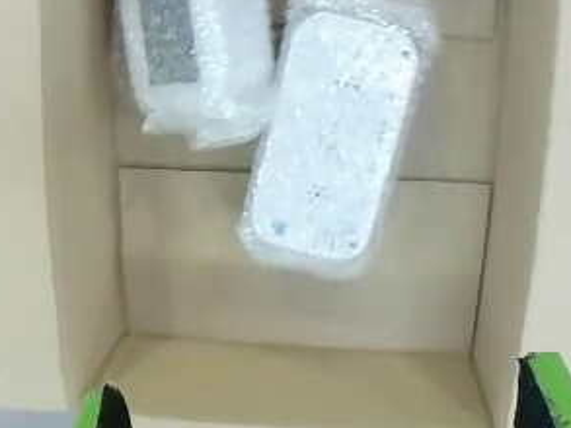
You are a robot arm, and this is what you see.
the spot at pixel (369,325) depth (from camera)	18.6 inches
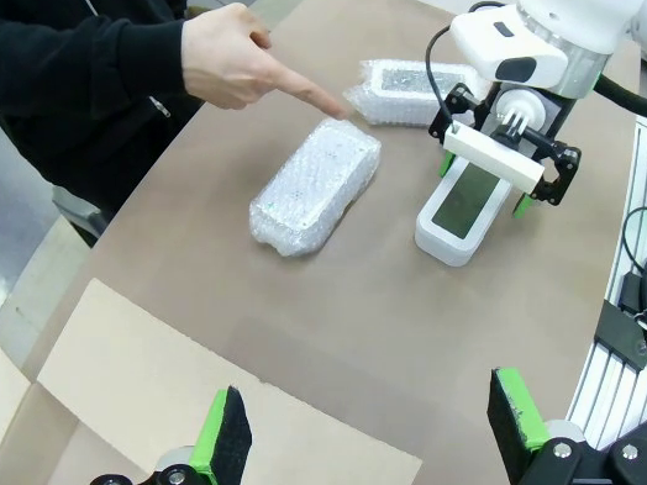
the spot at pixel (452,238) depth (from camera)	17.7 inches
